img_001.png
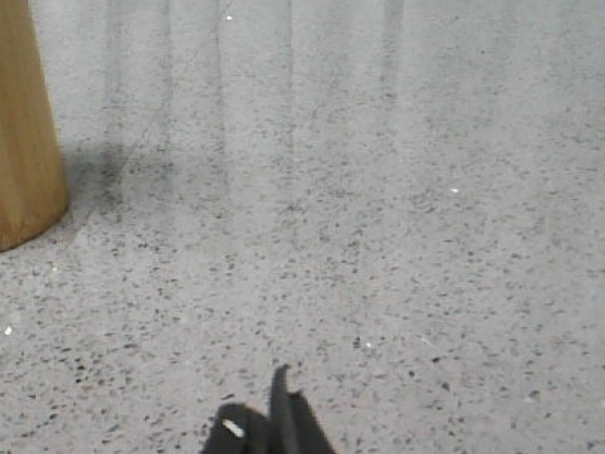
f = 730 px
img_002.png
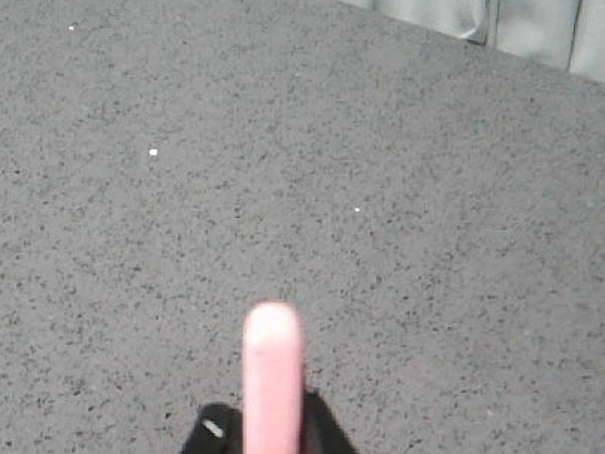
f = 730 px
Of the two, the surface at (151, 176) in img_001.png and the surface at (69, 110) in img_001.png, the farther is the surface at (69, 110) in img_001.png.
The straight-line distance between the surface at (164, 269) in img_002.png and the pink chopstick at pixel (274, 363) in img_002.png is twenty-nine centimetres.
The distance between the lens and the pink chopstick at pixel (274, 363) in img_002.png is nine centimetres.
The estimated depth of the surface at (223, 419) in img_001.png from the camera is ten centimetres.
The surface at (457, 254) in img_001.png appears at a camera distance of twenty-seven centimetres.
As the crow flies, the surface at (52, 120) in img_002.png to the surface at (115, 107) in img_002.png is four centimetres.
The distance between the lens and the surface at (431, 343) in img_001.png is twenty-three centimetres.
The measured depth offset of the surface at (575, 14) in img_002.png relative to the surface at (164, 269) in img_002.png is thirteen centimetres.
